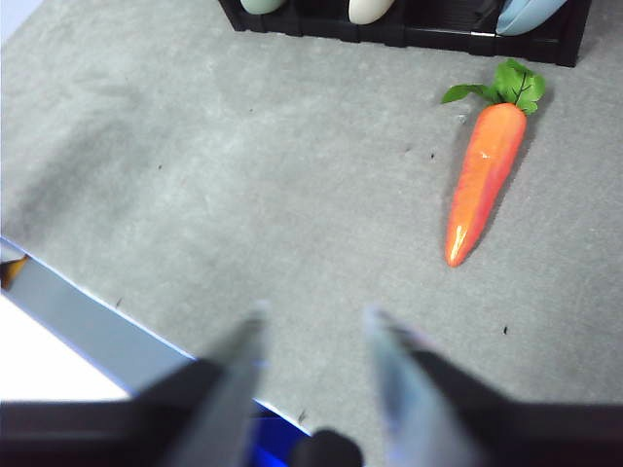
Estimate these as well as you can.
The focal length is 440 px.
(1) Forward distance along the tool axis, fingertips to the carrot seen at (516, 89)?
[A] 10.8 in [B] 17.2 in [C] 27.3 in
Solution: [A] 10.8 in
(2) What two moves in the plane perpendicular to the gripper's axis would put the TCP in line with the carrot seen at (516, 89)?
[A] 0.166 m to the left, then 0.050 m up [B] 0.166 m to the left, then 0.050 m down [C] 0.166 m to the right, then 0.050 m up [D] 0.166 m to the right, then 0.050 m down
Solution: [C] 0.166 m to the right, then 0.050 m up
